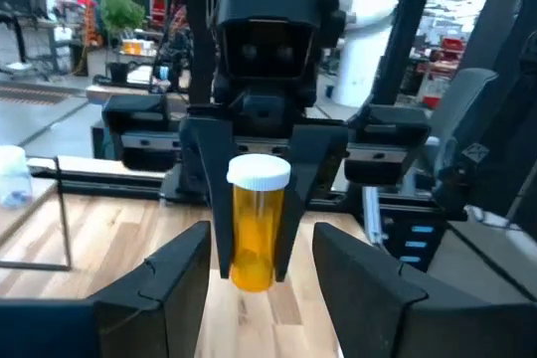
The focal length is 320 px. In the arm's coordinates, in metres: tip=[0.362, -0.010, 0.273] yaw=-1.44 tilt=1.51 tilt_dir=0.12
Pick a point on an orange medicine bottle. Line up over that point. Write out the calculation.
Orange medicine bottle: pixel (258, 177)
Where the gripper would land: below the picture
Error right in the picture ≈ -0.004 m
Error up in the picture ≈ 0.023 m
Picture right, in the arm's axes = (cos(yaw), sin(yaw)) = (cos(-1.44), sin(-1.44)) = (0.130, -0.991)
Picture up, in the arm's axes = (-sin(yaw), cos(yaw)) = (0.991, 0.130)
Move = error right × picture right + error up × picture up = -0.004 × (0.130, -0.991) + 0.023 × (0.991, 0.130) = (0.022, 0.007) m
Target = tip + move = (0.362, -0.010) + (0.022, 0.007) = (0.384, -0.003) m
Distance to move = √(0.022² + 0.007²) = 0.023 m
Lined up before moving (within 0.02 m)? 0.023 ≥ 0.02, so no
